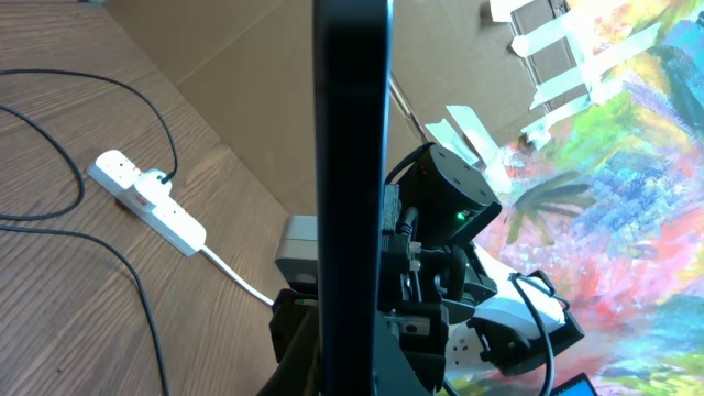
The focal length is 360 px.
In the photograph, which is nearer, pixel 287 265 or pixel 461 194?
pixel 287 265

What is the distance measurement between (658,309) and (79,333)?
1.64 meters

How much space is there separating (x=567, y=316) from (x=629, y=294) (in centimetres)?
107.0

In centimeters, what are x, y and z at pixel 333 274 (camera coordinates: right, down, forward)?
(-0.3, 1.2, 5.8)

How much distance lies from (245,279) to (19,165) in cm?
39.2

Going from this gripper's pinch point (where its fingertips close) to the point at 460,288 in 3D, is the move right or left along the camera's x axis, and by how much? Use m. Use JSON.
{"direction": "right", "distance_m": 0.084}

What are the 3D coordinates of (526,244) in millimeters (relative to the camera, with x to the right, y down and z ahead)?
(546, 145, 1123)

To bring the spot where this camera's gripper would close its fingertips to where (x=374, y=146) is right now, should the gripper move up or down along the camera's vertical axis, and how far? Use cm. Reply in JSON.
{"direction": "up", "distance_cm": 4.1}

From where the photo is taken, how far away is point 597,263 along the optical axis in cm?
115.5

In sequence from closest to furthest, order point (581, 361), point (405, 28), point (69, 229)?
point (69, 229)
point (405, 28)
point (581, 361)

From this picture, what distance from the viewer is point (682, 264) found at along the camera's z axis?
1.14 metres

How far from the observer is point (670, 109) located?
2.985ft

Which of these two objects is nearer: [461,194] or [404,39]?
[461,194]

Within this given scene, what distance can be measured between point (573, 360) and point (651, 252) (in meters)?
0.52

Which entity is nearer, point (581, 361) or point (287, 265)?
point (287, 265)

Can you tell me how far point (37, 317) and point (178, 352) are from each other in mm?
176

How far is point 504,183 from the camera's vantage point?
101.5cm

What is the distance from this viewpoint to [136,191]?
525mm

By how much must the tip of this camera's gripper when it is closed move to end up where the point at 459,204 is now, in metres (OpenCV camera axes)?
(0.069, -0.030, 0.134)

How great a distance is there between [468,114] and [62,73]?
0.84 m

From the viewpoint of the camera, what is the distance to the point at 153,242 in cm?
56.0

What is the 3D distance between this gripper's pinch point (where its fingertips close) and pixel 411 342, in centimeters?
12.7

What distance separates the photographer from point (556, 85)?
0.89 m

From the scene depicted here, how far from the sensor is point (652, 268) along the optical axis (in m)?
1.15

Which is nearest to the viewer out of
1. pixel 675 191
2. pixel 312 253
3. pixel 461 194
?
pixel 312 253

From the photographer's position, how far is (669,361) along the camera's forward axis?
1388 millimetres

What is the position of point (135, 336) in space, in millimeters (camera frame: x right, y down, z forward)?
(-281, 178, 459)
